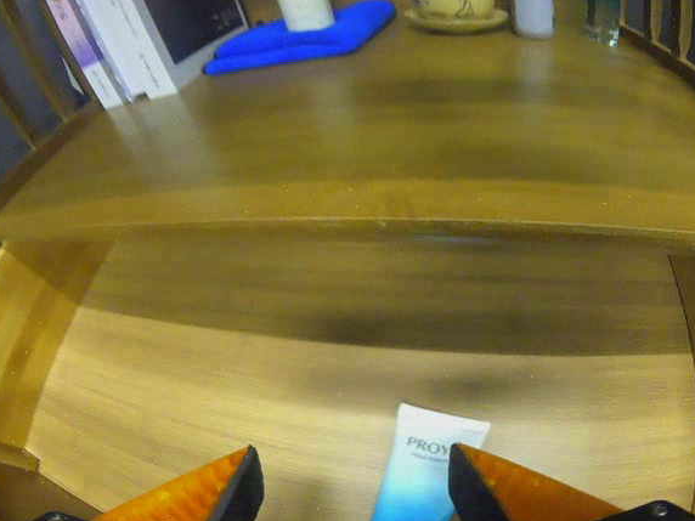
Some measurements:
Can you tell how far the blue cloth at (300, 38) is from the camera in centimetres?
26.0
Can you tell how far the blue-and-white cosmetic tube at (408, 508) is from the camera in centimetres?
14.8
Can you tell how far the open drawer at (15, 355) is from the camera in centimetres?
22.5
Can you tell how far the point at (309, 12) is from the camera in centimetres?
27.3
